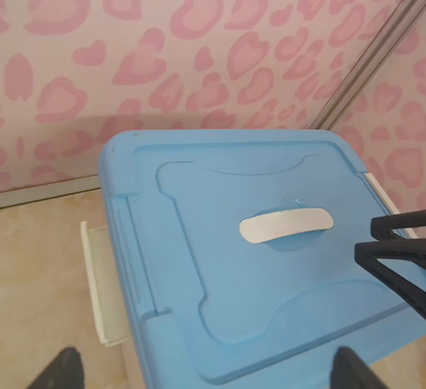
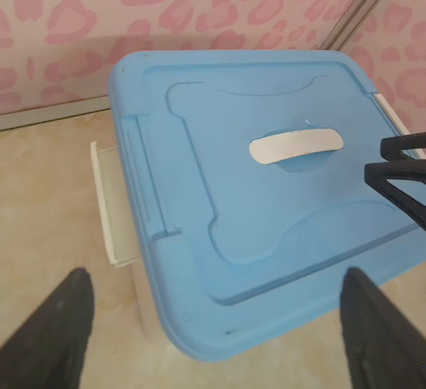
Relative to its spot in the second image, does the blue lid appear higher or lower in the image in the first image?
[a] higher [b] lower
[b]
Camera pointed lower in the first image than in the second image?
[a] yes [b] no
[b]
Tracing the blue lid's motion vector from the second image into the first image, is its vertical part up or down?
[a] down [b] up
[a]
